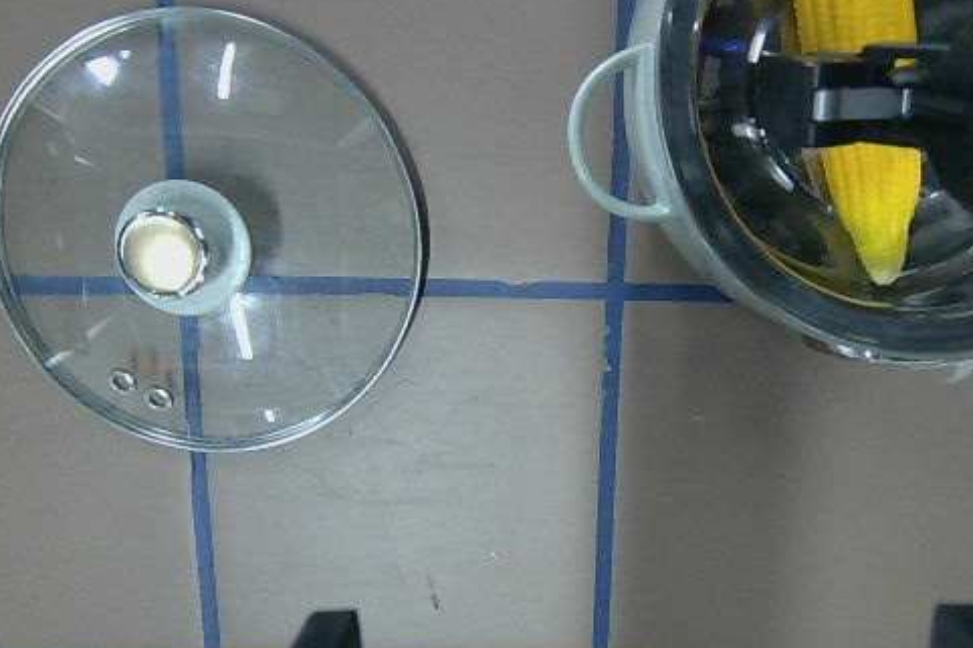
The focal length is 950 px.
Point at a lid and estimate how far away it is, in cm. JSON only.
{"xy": [202, 214], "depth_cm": 47.2}
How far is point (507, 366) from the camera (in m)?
0.54
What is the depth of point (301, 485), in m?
0.56
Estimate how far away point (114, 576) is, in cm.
57.0
